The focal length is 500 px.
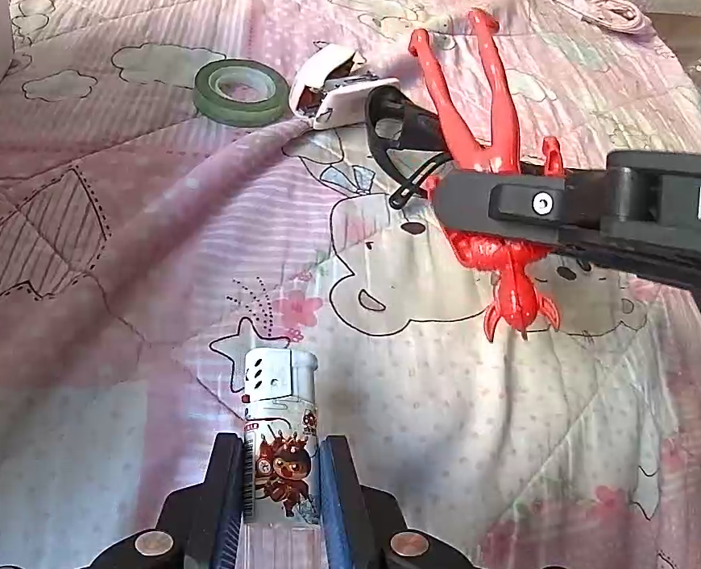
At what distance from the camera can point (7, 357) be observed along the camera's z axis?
133 millimetres

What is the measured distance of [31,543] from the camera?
10.5cm

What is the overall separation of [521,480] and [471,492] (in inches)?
0.91

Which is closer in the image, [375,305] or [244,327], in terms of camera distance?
[244,327]

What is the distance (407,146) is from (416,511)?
158 millimetres

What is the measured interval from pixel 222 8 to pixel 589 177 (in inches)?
11.05

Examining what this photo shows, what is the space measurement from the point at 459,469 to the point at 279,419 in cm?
7.8

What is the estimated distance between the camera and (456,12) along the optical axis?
366 mm

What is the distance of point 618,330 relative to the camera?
23.0 cm

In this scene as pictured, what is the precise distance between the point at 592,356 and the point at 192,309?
0.179 m

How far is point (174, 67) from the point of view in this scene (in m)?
0.239

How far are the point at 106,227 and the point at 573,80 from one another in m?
0.420

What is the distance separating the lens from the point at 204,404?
0.484ft

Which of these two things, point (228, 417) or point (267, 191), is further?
point (267, 191)

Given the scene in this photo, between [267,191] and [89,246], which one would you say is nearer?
[89,246]

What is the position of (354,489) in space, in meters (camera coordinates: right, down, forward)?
(0.002, 0.041, 0.094)

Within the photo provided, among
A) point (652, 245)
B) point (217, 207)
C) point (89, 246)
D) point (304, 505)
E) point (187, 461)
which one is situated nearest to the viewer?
point (652, 245)

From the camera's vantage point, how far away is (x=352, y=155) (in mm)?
237

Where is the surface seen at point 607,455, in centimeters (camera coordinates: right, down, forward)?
(11.4, 7.1, 18.5)

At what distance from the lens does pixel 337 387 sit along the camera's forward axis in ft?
0.544

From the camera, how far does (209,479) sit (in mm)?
94

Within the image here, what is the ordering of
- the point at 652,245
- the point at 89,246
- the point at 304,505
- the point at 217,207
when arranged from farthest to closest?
1. the point at 217,207
2. the point at 89,246
3. the point at 304,505
4. the point at 652,245

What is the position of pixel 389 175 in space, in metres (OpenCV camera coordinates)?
(0.019, -0.051, 0.231)
